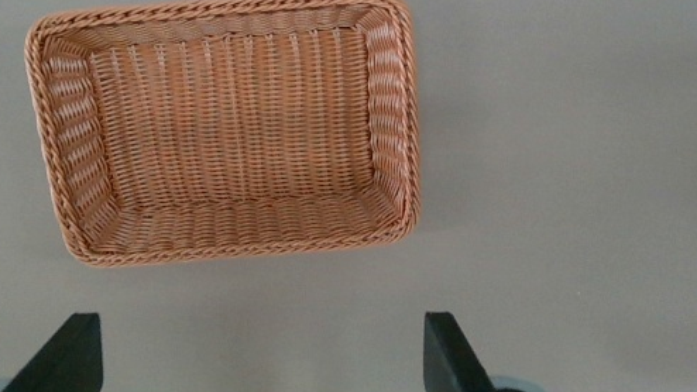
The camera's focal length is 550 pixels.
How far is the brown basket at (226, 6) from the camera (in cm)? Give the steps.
True size ≈ 34.5 cm
Opposite edges: (40, 142), (416, 112)
Size in pixels = √((416 − 40)² + (142 − 112)²) = 377 px
Distance from the camera = focal length × true size ÷ size in pixels = 550 × 34.5 ÷ 377 = 50.3 cm
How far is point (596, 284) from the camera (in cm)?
61.2
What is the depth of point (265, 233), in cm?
54.0
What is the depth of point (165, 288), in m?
0.599
